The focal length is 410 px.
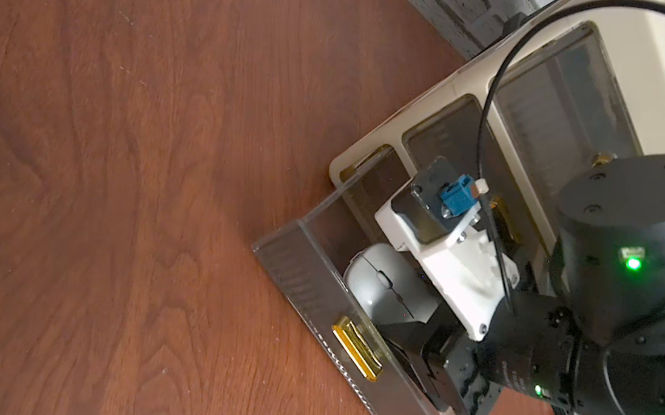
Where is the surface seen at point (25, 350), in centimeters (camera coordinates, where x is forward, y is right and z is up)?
(21.2, -14.5, -6.6)

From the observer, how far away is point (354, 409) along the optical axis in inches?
12.28

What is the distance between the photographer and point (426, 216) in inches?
9.31

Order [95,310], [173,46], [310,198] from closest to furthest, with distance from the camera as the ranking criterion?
1. [95,310]
2. [173,46]
3. [310,198]

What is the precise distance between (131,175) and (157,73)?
0.073 m

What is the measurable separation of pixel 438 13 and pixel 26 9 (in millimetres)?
489

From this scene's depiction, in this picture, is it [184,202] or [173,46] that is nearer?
[184,202]

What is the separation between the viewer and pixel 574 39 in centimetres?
21.7

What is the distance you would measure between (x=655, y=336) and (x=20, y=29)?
0.360m

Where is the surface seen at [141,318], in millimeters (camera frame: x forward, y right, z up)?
(246, -107, -61)

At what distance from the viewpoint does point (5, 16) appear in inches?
10.19

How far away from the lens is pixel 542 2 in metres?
0.583

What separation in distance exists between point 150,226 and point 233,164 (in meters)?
0.074

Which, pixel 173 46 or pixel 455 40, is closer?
pixel 173 46

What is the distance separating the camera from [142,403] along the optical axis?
0.759 feet

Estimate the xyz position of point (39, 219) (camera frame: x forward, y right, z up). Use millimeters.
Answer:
(235, -148, -8)

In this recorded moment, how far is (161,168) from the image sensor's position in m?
0.282

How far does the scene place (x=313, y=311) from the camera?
0.285 metres

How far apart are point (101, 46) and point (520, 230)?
0.291m

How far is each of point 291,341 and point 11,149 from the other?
0.187 meters

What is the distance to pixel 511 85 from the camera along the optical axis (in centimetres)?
24.6

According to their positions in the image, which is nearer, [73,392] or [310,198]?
[73,392]

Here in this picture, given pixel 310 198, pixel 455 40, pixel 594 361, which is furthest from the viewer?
pixel 455 40
